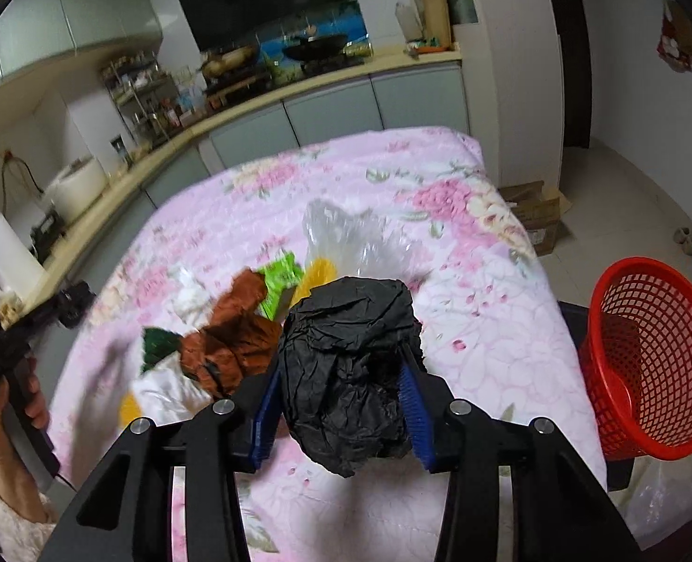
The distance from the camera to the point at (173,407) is 128 mm.
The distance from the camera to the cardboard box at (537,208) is 872 mm.
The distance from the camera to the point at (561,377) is 140 mm.
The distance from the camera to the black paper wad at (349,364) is 97 mm.
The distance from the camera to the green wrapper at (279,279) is 250 mm.
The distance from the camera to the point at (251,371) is 156 mm.
